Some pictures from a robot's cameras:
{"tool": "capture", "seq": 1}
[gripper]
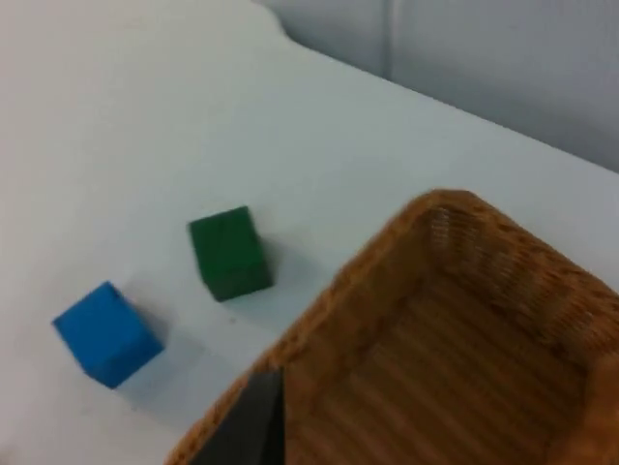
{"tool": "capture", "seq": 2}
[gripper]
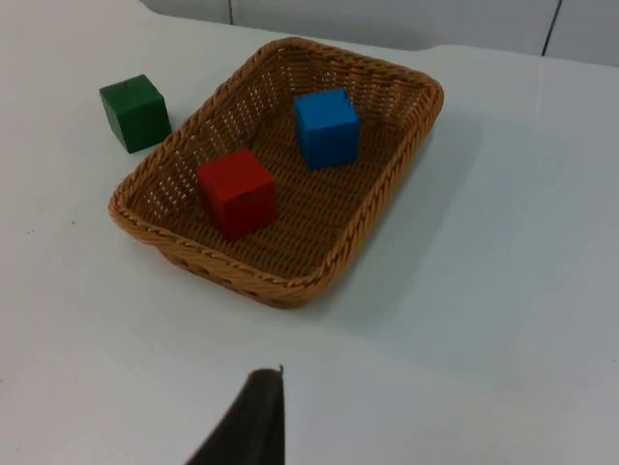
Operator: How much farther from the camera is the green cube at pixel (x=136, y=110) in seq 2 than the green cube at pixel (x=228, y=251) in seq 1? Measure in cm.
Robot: 14 cm.
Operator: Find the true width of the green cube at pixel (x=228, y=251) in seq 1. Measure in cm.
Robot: 5 cm.
